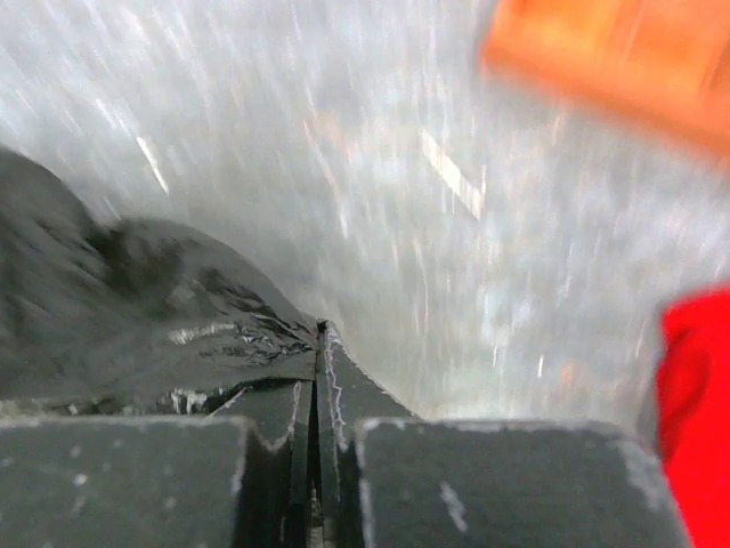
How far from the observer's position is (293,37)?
15.35 inches

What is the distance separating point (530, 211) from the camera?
14.97 inches

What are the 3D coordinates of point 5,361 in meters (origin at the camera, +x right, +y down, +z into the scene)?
(-0.208, 0.051, 0.266)

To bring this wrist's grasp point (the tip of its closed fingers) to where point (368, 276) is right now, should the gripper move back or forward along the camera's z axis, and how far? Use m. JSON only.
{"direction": "forward", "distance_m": 0.215}

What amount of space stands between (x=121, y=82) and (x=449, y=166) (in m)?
0.266

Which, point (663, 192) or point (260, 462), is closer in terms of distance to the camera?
point (260, 462)

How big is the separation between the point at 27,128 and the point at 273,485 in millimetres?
428

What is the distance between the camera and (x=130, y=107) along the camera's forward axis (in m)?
0.371

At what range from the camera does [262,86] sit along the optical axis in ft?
1.252

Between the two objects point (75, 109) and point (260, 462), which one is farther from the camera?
point (75, 109)

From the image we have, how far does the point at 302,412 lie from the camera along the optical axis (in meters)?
0.080

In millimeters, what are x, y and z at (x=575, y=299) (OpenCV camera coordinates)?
(152, 19, 372)

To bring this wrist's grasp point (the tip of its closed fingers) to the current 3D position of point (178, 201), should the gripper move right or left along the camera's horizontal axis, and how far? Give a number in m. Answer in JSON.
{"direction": "left", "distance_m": 0.127}

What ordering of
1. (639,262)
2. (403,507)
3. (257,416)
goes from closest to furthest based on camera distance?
1. (403,507)
2. (257,416)
3. (639,262)

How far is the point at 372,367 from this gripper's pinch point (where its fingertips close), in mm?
212

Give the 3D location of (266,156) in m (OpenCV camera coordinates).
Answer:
(-0.076, -0.089, 0.372)

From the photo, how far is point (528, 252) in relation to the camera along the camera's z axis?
0.375 m

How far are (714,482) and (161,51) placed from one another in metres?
0.485

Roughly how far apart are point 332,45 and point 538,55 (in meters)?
0.154

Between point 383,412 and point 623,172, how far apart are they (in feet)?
1.236

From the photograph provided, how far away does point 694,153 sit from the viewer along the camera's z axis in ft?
1.271

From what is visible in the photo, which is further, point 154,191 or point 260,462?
point 154,191

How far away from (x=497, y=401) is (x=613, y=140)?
0.714 ft

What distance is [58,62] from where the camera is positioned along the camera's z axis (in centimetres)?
37.3

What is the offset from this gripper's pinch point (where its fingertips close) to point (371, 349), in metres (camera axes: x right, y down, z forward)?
(0.019, 0.037, 0.207)

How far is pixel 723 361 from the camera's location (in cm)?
32.9

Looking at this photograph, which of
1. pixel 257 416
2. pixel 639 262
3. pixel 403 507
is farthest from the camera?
pixel 639 262
